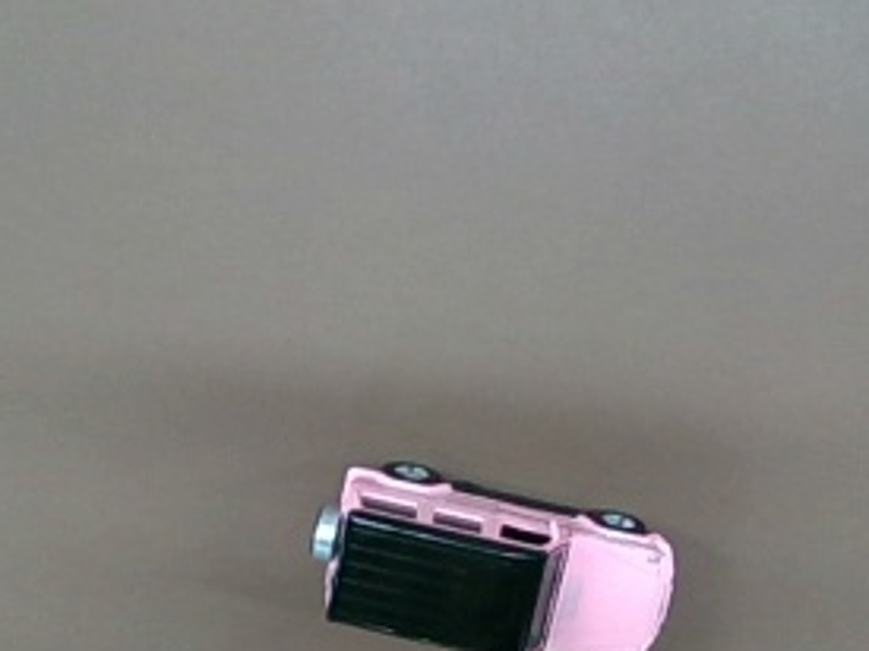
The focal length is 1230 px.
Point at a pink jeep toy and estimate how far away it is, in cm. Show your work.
Location: (462, 567)
Endpoints: (318, 529), (665, 611)
Span in the image = sqrt((665 - 318)^2 + (611 - 529)^2) = 357 px
True span ≈ 12.8 cm
Distance from the camera = focal length * true span / span in the image = 1230 * 12.8 / 357 = 44.1 cm
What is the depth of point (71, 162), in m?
0.449
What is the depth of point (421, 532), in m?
0.417
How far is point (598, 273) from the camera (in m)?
0.449
